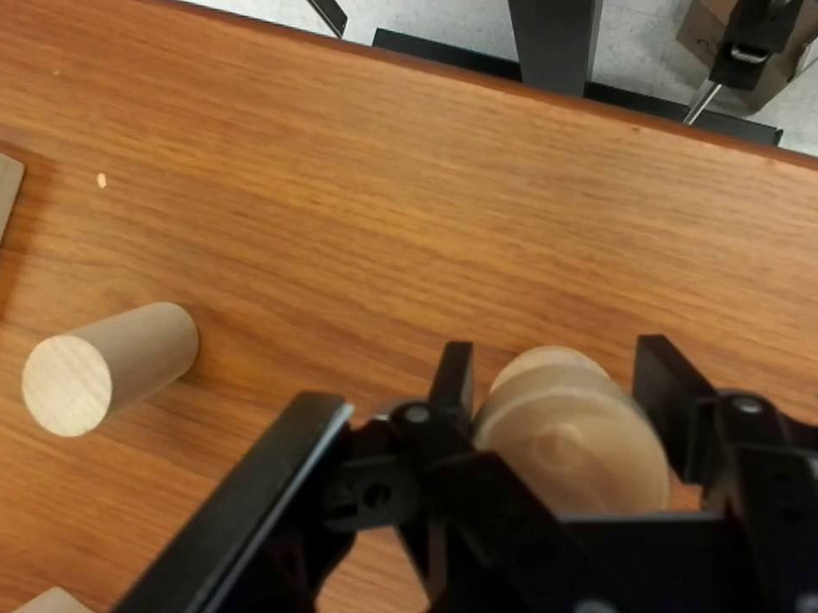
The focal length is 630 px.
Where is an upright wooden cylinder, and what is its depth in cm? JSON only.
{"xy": [109, 370], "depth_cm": 19.5}
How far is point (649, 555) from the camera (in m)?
0.09
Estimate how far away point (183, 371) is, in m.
0.25
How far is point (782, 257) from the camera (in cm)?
22.2
